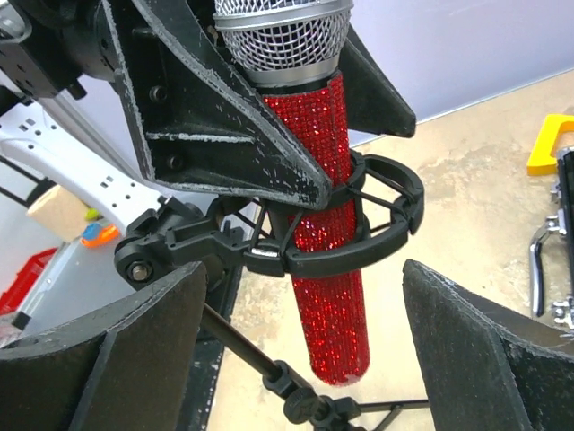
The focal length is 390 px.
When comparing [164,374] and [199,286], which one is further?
[199,286]

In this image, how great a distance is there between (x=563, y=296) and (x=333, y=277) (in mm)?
267

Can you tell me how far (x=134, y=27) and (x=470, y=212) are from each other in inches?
16.49

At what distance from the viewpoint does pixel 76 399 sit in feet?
0.218

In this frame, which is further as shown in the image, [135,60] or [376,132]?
[376,132]

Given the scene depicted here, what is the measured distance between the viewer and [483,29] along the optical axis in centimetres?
55.5

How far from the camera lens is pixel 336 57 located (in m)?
0.149

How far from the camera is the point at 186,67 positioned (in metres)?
0.150

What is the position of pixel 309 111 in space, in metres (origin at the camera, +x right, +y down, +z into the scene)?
(0.009, -0.040, 0.150)

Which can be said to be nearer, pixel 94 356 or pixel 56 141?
pixel 94 356

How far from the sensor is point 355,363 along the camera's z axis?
0.231 m

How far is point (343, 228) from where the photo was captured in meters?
0.170

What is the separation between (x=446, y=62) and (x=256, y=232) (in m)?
0.560

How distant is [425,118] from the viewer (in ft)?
2.131

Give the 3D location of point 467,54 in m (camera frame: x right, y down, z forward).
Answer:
(0.277, -0.246, 0.583)

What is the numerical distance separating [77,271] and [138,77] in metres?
0.798

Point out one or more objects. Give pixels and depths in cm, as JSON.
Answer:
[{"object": "glittery red microphone", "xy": [333, 319], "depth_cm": 21.3}]

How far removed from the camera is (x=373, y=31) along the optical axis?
1.900 feet
